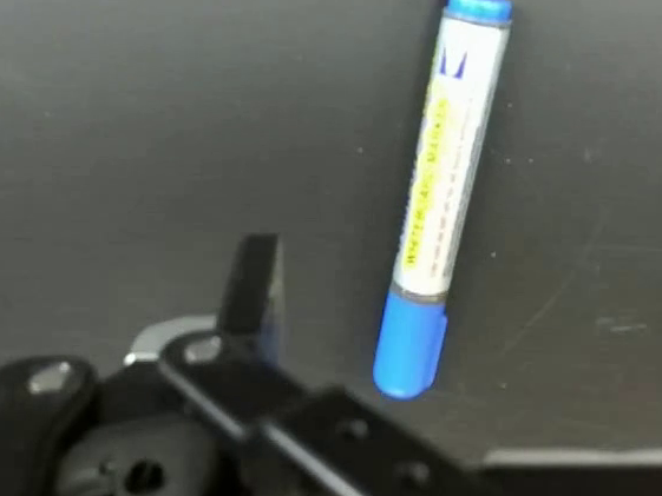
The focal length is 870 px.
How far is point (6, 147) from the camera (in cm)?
25.6
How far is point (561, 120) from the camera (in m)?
0.261
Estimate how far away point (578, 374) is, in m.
0.292
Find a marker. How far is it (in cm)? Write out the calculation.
Location: (477, 14)
Endpoints: (410, 188), (467, 200)
Span in the image = sqrt((467 - 410)^2 + (200 - 188)^2) = 58 px
Physical span: about 1.7 cm
Depth = focal length * physical span / span in the image = 870 * 1.7 / 58 = 25.5 cm
